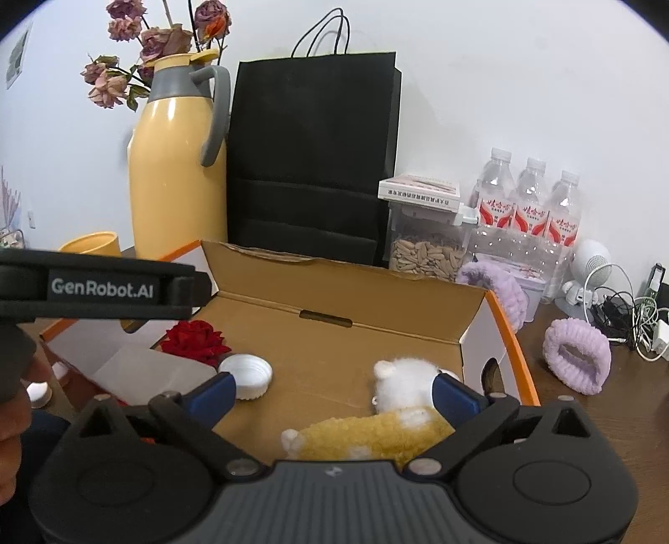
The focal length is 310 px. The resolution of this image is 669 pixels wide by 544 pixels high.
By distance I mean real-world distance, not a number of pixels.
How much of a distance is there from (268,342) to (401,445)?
7.43 inches

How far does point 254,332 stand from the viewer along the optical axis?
1.006ft

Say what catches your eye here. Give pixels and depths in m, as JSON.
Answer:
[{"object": "plush toy", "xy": [376, 435], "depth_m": 0.143}]

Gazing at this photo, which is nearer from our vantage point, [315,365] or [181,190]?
[315,365]

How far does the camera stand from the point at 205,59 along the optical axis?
0.868 feet

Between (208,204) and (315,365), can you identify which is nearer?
(315,365)

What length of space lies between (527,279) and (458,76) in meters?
0.331

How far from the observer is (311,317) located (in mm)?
336

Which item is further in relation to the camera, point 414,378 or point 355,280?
point 355,280

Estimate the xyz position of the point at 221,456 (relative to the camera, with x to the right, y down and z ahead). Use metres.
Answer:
(-0.025, 0.034, 0.058)

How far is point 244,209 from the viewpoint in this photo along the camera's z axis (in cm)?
45.8

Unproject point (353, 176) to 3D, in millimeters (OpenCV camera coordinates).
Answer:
(24, -165, 386)

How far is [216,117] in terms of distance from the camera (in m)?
0.278

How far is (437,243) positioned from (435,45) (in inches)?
13.29

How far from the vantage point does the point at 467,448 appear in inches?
2.43

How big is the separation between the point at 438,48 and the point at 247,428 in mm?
566

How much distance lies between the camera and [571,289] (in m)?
0.417

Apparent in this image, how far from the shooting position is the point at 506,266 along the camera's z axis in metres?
0.386
